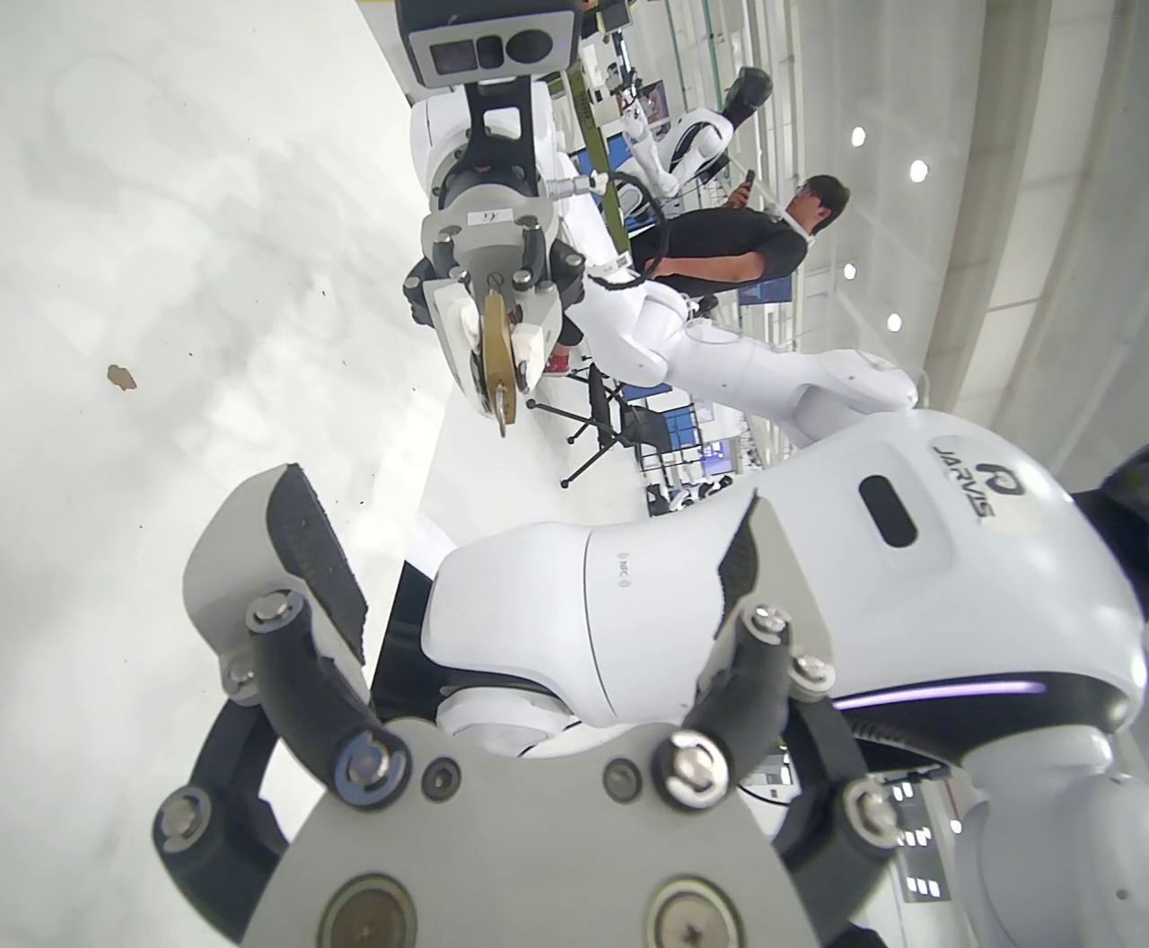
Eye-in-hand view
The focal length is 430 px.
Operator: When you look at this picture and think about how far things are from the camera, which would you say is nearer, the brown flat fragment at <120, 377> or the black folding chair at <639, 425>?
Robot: The brown flat fragment
